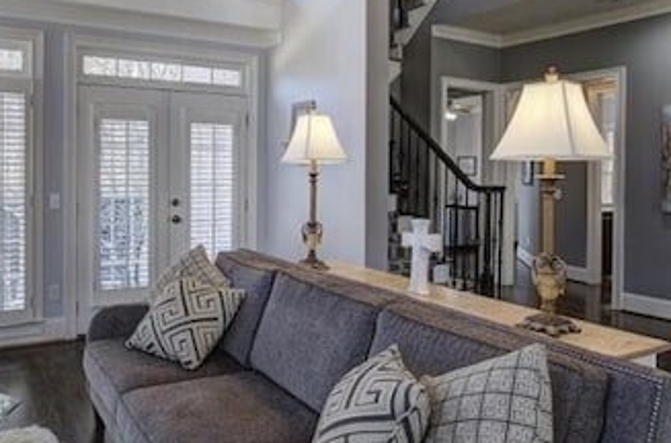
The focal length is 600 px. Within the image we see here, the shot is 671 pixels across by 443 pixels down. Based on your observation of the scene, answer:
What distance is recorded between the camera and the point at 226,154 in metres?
5.14

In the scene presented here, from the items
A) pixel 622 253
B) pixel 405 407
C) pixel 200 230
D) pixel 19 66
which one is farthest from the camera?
pixel 622 253

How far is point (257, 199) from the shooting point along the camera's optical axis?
17.4 feet

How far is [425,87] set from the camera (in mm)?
6280

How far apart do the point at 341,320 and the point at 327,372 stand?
0.18 meters

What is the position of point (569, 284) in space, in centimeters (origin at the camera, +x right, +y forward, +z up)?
(254, 726, -67)

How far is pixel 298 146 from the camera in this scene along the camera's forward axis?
3213mm

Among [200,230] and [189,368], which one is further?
[200,230]

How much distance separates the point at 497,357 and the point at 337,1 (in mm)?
3457

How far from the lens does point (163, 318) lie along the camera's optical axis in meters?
2.62

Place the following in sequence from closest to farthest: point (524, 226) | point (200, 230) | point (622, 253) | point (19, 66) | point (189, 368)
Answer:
point (189, 368) → point (19, 66) → point (200, 230) → point (622, 253) → point (524, 226)

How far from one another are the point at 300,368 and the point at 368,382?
760 millimetres

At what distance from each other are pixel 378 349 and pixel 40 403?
2251mm

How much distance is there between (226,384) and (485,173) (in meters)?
6.08

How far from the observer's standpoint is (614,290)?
20.4 ft

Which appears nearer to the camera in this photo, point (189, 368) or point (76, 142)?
point (189, 368)

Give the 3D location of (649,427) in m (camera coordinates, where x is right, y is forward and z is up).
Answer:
(0.69, 1.52, -0.46)

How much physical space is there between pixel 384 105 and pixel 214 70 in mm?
1685

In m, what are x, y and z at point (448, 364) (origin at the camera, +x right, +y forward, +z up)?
(0.30, 1.78, -0.39)

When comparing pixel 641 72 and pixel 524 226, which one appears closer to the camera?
pixel 641 72

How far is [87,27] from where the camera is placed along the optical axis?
4.31 m

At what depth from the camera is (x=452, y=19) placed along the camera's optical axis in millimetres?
6009

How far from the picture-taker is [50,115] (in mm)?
4248
